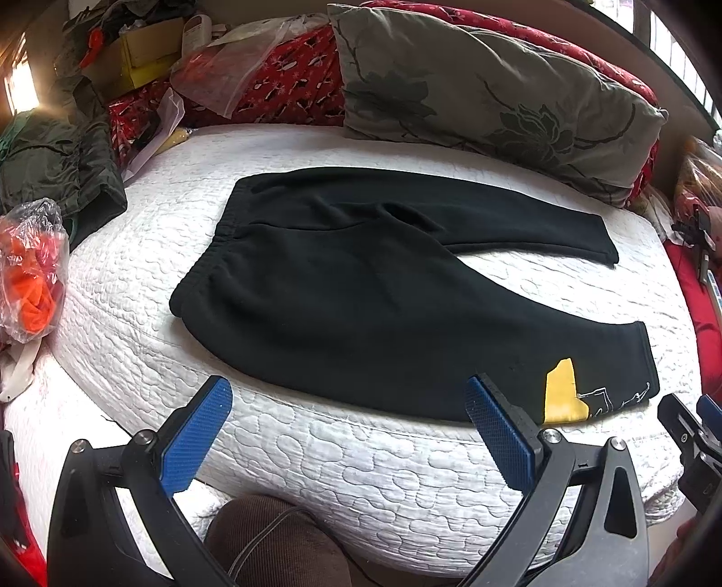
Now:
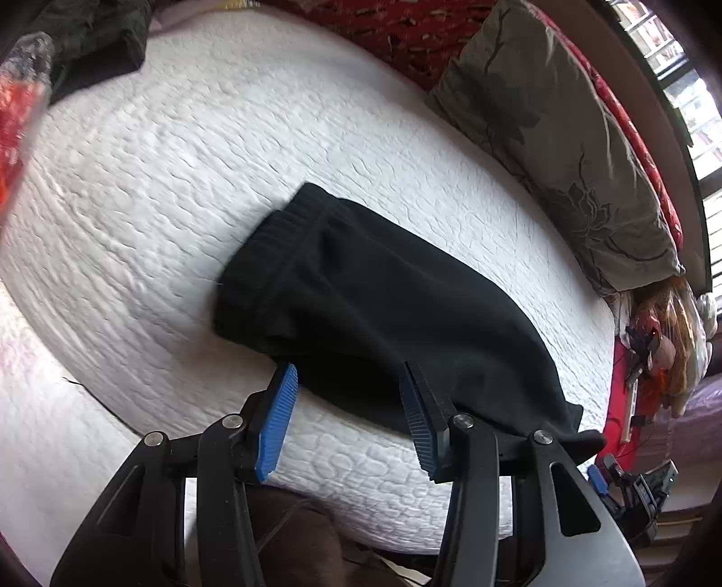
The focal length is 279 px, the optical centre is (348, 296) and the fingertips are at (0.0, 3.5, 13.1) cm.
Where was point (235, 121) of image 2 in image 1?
[182, 217]
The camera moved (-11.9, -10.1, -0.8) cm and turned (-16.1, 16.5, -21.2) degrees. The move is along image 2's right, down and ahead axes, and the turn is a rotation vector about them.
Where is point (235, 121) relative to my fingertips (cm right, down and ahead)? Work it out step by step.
In image 1: (182, 217)
Lens distortion: too large to triangulate
Depth by eye ≈ 20.4 cm
Right of the camera ≈ -10.4 cm
Down from the camera ≈ -16.1 cm
Offset = (right, down, depth) − fingertips = (-10.4, -16.1, 20.4) − (0.0, 3.5, 13.1) = (-10.4, -19.6, 7.3) cm
Between the fingers? no
